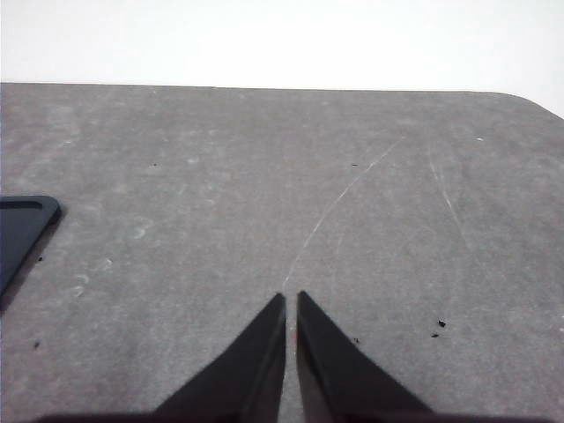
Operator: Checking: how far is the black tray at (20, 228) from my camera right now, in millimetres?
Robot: 330 mm
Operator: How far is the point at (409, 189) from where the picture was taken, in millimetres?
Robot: 432 mm
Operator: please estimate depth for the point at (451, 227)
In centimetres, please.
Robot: 37 cm
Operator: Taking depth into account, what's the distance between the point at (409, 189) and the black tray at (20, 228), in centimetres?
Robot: 37 cm
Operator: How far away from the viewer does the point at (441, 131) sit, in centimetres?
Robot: 58 cm
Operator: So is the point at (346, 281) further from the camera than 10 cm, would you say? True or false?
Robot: True
